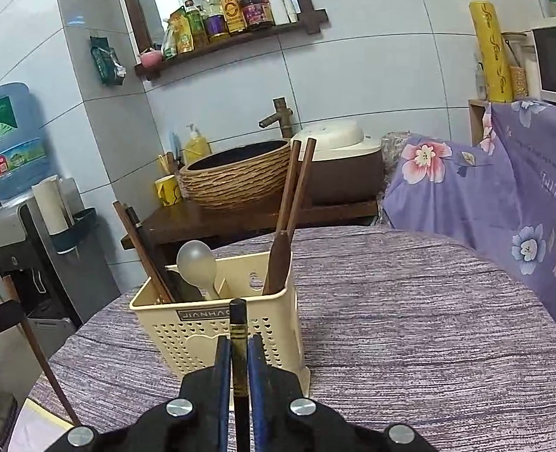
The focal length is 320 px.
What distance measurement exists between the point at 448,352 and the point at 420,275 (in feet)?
0.533

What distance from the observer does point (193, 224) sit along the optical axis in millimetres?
925

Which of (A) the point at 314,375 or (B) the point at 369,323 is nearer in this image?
(A) the point at 314,375

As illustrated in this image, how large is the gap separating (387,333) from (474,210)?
51.2 cm

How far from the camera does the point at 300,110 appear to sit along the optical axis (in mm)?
1182

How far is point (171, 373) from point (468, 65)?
137.9 centimetres

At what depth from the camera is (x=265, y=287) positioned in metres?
0.240

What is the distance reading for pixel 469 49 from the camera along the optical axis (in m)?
0.956

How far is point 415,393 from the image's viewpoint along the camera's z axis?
276 millimetres

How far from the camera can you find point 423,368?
302 mm

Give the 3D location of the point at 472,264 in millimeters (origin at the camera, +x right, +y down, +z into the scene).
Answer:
(311, 50, 438)

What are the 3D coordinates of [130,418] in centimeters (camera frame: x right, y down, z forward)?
(-17.5, 23.2, 30.5)

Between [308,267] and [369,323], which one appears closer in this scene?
[369,323]

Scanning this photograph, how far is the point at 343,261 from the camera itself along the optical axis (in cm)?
54.4

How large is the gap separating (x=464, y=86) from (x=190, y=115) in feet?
3.669

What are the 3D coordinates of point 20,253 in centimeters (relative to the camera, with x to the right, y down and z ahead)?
(-81.6, 6.5, 77.8)

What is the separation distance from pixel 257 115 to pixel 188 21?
0.469 m

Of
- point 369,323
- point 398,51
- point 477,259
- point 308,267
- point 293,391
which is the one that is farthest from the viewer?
point 398,51

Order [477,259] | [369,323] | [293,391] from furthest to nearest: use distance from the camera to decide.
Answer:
[477,259] → [369,323] → [293,391]

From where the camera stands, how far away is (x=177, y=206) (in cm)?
114.9

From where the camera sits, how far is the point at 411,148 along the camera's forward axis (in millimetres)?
785

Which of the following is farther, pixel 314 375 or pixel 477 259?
pixel 477 259

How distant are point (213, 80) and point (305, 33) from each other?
40.8cm
